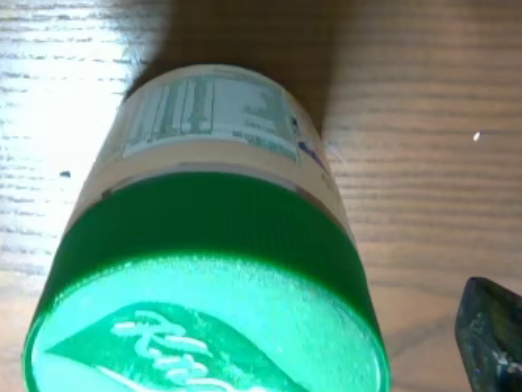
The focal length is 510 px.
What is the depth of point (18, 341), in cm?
21.3
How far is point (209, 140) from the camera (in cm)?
10.7
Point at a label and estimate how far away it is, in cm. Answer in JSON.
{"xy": [212, 118], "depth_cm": 11.5}
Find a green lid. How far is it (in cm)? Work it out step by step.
Position in the image: (204, 322)
Opposite edges: (41, 298), (369, 298)
Apparent span = 369 − 41 = 328 px
Physical span ≈ 5.6 cm
Depth = focal length × physical span ÷ apparent span = 510 × 5.6 ÷ 328 = 8.7 cm
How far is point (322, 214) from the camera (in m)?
0.10
